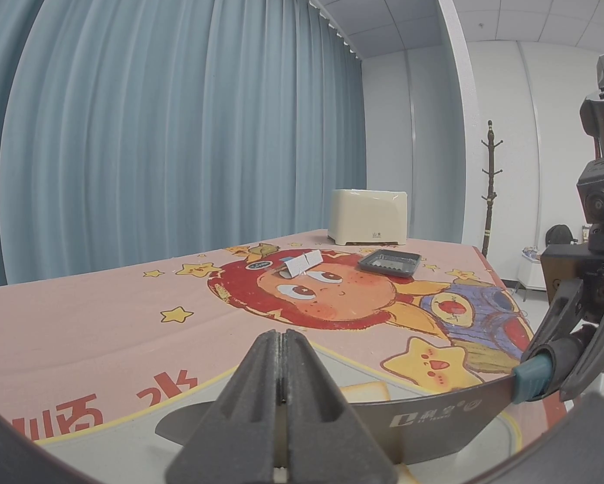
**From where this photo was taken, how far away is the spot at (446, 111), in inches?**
86.4 inches

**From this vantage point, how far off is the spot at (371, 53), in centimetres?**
243.1 centimetres

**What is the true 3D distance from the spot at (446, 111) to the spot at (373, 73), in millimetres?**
1110 millimetres

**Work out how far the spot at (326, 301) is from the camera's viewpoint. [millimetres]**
295 millimetres

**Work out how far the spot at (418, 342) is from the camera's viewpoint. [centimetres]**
20.5 centimetres

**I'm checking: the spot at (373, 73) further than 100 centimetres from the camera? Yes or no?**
yes

